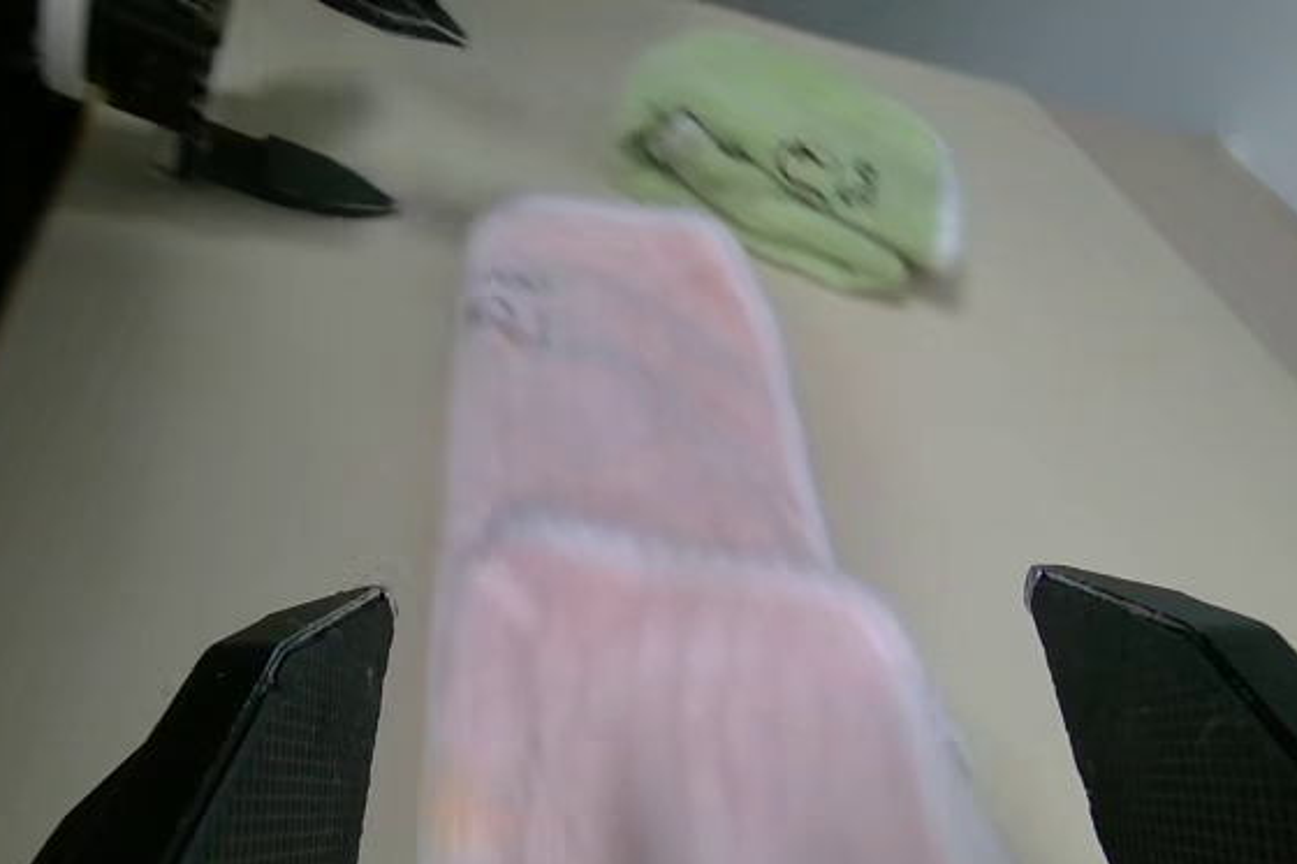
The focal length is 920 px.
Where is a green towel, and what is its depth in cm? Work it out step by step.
Pixel: (827, 174)
Endpoints: (628, 84), (959, 238)
Size in pixels = √((959 − 628)² + (238 − 84)²) = 365 px
Real size ≈ 16.8 cm
Depth = focal length × real size ÷ size in pixels = 920 × 16.8 ÷ 365 = 42.3 cm
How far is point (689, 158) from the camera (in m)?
0.408
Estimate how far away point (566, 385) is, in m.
0.320
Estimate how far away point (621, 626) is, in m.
0.241
